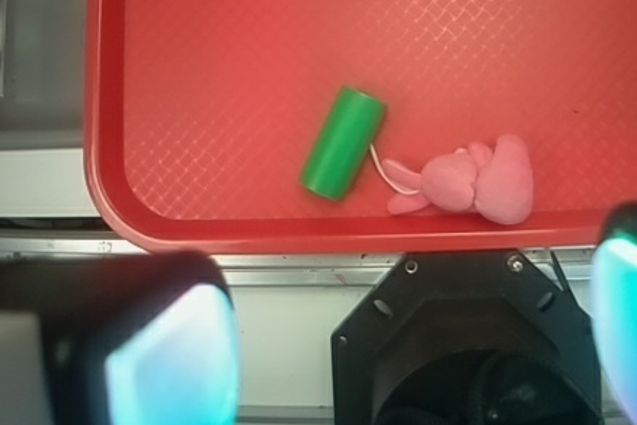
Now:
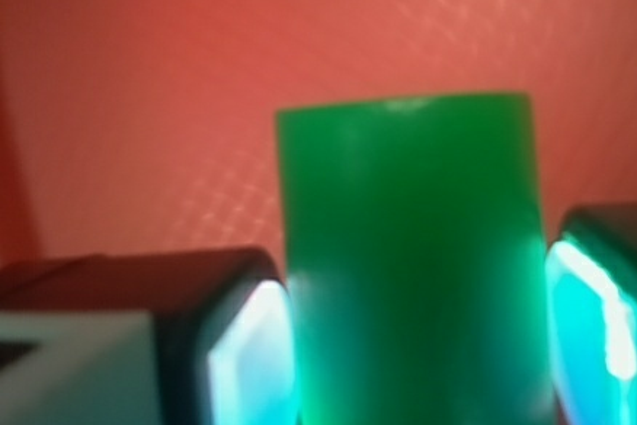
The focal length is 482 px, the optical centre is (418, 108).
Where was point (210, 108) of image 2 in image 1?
[249, 27]
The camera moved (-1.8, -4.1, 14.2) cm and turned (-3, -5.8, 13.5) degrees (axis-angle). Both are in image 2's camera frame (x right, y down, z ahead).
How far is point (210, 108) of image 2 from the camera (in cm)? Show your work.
Match in image 1: (249, 27)
Lens distortion: small
Corrected for the turn = (249, 27) rotated by (3, 5.8, -13.5) degrees = (284, 39)
Shift in x = 284 - 210 = 74 px
Pixels from centre = 284 - 418 = -134 px
Depth = (focal length * move right - pixels from centre * move ahead) / shift = (482 * (-1.8) - (-134) * 14.2) / 74 = (-867.6 - (-1902.8)) / 74 = 1035.2 / 74 = 14.0 cm
